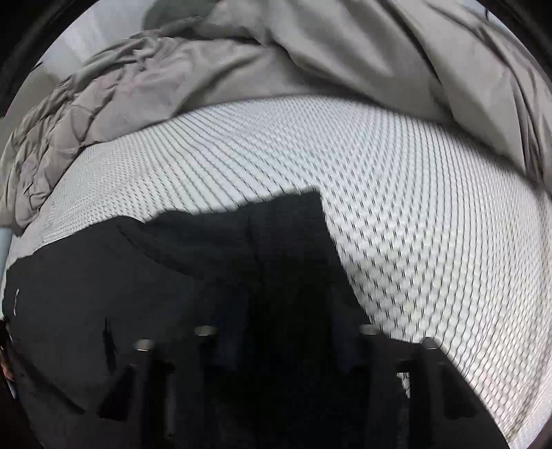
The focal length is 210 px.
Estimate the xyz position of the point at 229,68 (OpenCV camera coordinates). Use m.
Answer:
(-0.074, -0.226, 0.223)

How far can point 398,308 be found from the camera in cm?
12.1

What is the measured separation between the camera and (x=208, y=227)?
0.524ft

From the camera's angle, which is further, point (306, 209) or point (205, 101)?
point (205, 101)

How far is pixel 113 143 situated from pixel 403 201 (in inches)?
18.46

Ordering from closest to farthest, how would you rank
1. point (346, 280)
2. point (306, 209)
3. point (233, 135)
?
point (346, 280) < point (306, 209) < point (233, 135)

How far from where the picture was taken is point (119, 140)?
0.285 m

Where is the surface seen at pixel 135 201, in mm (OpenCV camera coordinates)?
(-164, -35, 195)

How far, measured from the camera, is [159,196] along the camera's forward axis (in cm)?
19.1

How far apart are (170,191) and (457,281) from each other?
0.884 ft

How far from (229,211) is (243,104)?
18.4cm

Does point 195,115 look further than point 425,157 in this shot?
Yes

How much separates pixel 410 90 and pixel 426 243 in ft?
0.568

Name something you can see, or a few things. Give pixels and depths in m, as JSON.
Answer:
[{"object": "pants", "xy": [138, 276], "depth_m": 0.143}, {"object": "crumpled grey duvet", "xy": [242, 69], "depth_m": 0.225}]

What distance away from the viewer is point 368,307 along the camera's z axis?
0.124 m

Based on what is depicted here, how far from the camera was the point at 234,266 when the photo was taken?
14.1 centimetres

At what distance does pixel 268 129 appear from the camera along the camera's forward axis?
219 millimetres

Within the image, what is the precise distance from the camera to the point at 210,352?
68 mm
